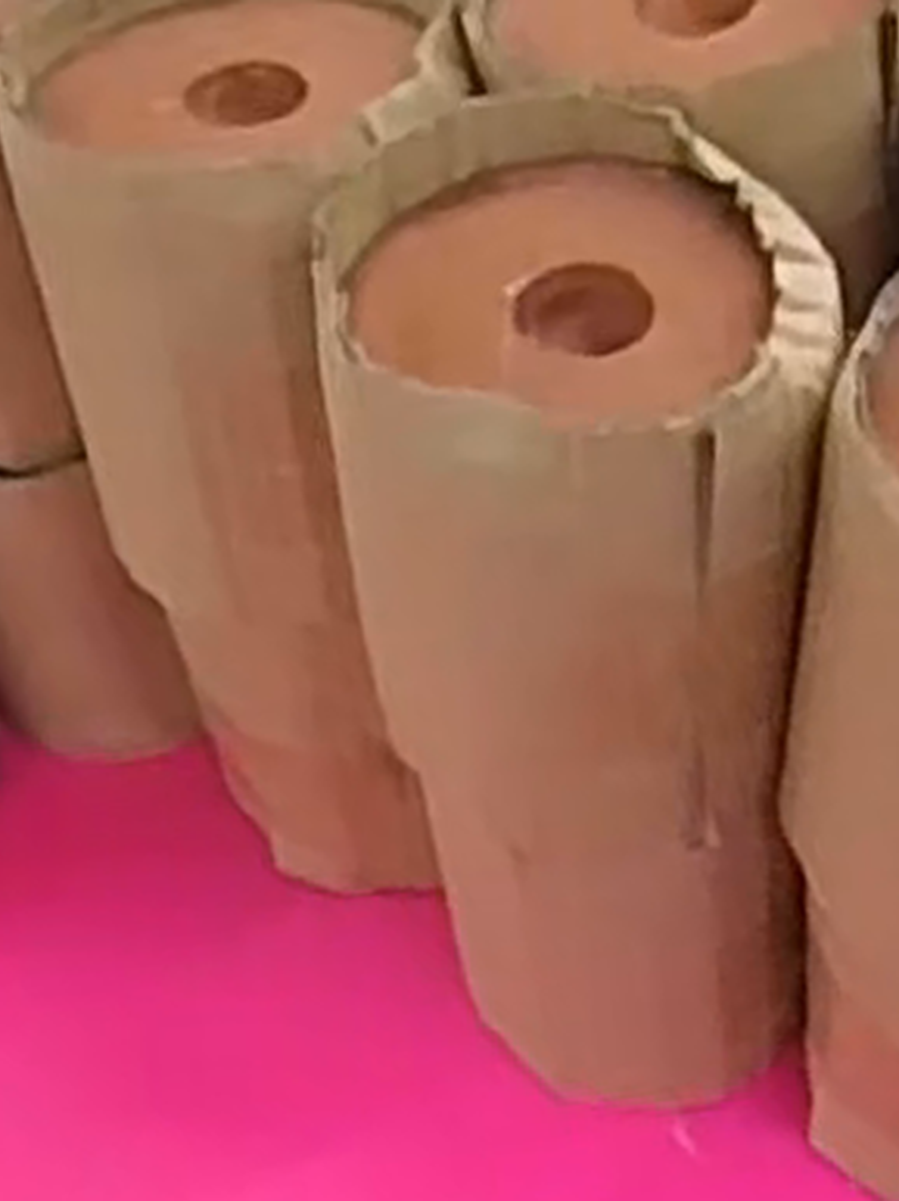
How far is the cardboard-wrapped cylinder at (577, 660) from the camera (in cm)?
42.6
